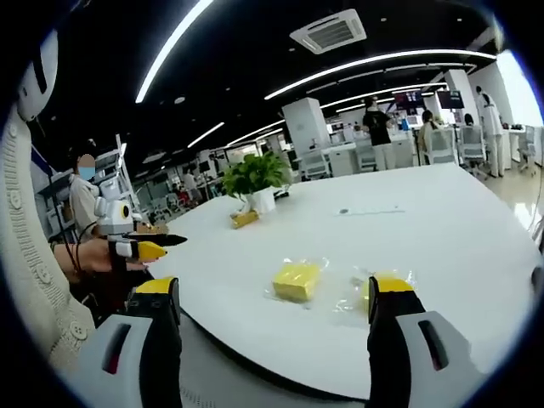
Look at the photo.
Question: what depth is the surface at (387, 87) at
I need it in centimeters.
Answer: 449.0 cm

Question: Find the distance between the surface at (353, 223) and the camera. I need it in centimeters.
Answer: 56.9 cm

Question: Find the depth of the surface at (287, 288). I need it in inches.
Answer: 13.7 in

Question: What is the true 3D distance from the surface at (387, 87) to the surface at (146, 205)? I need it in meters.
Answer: 9.387 m

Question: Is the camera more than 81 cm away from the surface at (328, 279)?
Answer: No

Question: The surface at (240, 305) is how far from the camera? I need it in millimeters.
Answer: 368 mm

